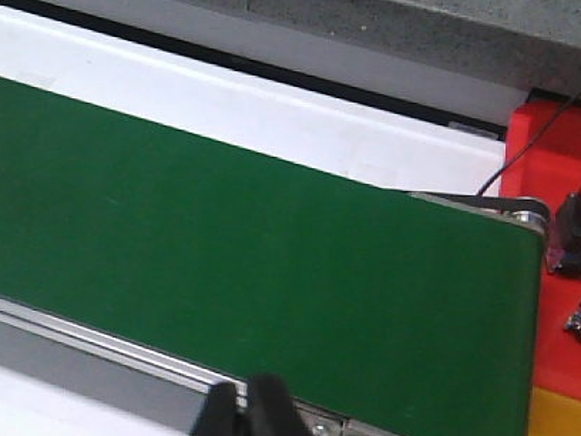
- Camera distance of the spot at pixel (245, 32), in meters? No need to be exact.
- 0.57 m
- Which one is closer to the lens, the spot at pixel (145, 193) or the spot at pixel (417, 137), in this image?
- the spot at pixel (145, 193)
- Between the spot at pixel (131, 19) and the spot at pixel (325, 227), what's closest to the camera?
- the spot at pixel (325, 227)
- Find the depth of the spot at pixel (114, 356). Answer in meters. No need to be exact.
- 0.32 m
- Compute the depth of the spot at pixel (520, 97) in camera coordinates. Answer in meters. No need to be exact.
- 0.54 m
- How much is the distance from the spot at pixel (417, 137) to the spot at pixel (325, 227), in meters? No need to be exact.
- 0.20 m
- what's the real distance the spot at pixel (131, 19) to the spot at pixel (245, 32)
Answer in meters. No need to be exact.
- 0.10 m
